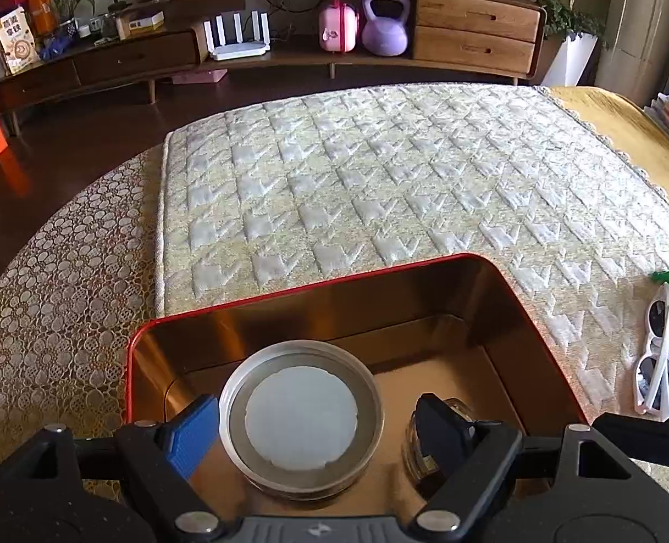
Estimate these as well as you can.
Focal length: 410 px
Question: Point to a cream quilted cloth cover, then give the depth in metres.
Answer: (x=378, y=184), 0.340 m

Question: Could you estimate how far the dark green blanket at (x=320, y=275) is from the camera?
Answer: I'd need a view that shows the dark green blanket, and this one doesn't.

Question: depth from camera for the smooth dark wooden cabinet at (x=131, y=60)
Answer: around 1.370 m

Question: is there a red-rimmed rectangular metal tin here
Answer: yes

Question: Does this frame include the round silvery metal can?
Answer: yes

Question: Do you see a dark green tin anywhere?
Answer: no

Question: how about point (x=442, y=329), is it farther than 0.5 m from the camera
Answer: no

